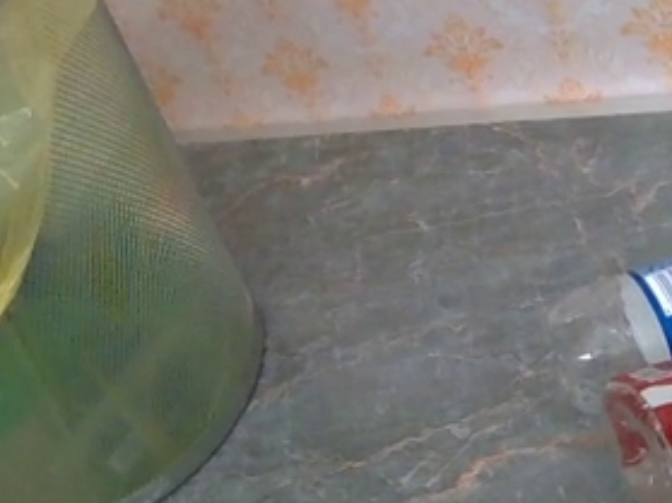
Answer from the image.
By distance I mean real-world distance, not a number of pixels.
* **Euclidean distance the spot at 152,56 to the spot at 492,172:** 32.7 cm.
* **farther object (the spot at 492,172 | the spot at 547,371):** The spot at 492,172.
* **sensor-to-spot at 193,427 distance:** 51.2 cm.
* **the spot at 234,340 depth estimate:** 53.9 cm.
* **d(the spot at 234,340, the spot at 352,155):** 20.4 cm.
